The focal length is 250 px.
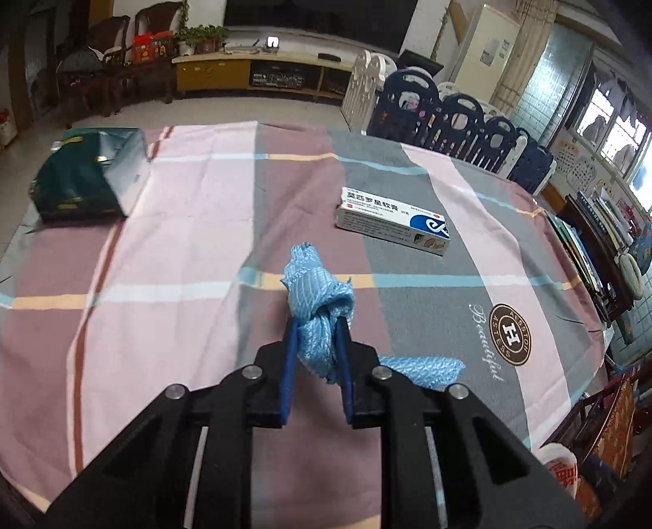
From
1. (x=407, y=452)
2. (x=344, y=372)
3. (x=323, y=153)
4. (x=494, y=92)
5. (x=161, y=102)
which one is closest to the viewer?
(x=407, y=452)

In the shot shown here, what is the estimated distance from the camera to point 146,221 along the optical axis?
8.11 inches

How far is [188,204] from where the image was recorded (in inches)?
9.12

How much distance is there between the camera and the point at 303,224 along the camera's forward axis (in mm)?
249

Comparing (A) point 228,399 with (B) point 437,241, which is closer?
(A) point 228,399

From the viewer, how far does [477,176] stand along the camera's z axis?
1.540ft

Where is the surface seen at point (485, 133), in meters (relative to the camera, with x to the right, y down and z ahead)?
(1.073, -0.863, 1.268)

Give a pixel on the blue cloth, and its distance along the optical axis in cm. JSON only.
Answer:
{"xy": [320, 297], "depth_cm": 13.0}

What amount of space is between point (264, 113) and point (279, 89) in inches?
16.27

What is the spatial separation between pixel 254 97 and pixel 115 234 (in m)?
2.073

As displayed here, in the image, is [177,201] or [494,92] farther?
[494,92]

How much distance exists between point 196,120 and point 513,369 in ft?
6.195

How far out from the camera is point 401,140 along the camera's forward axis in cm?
135.2

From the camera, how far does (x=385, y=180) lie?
341 mm

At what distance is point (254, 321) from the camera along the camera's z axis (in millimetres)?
178

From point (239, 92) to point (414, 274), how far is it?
227.4 cm

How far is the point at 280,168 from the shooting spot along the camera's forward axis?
30.3cm

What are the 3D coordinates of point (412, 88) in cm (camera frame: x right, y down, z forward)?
(47.8, -95.1, 106.4)
